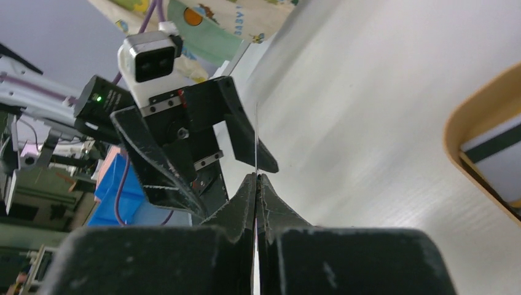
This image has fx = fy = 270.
am i left of the tan oval tray at column 493, row 106
Answer yes or no. Answer: Yes
Would the gripper still be short of the tan oval tray at column 493, row 106 after advancing 6.5 inches in the direction it points? Answer yes or no. Answer: No
